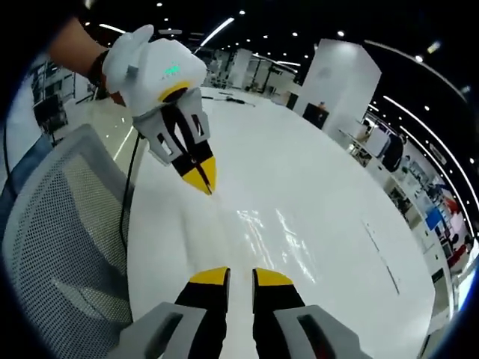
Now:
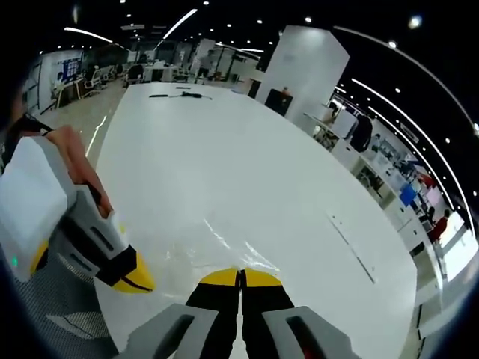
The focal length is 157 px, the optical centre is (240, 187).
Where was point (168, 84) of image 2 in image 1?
[210, 88]
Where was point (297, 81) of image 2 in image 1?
[332, 97]
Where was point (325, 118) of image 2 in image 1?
[359, 136]
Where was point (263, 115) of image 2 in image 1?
[303, 126]
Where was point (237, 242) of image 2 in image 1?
[284, 233]
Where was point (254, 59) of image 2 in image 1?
[290, 72]
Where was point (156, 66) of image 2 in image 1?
hidden
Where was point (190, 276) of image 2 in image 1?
[236, 259]
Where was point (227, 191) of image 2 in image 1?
[274, 187]
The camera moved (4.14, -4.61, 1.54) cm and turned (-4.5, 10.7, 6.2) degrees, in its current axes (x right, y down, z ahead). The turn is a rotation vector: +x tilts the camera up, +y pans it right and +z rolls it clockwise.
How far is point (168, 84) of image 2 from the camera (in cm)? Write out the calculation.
In image 1: (210, 88)
Lens distortion: too large to triangulate
Estimated depth ≈ 105.0 cm
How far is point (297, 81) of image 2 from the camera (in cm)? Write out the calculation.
In image 1: (332, 97)
Lens distortion: too large to triangulate
Estimated depth ≈ 199.0 cm
